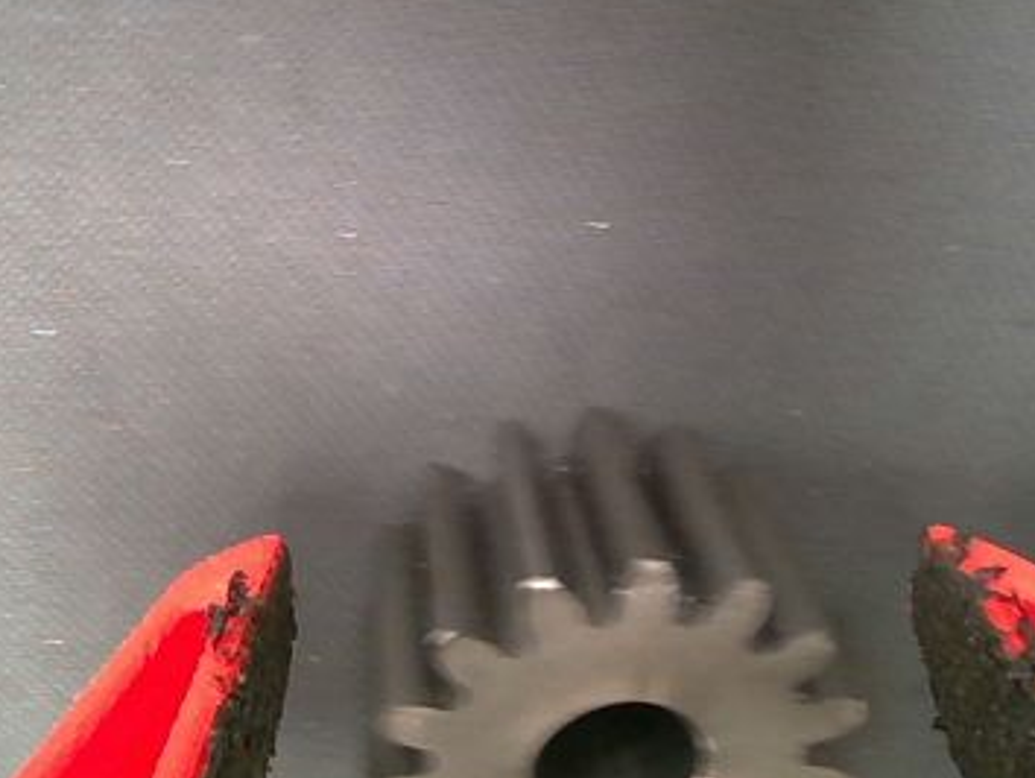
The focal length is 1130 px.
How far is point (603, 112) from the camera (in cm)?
10.1
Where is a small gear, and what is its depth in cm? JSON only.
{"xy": [603, 633], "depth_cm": 9.1}
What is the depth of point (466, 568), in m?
0.100
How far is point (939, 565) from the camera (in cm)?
8.6
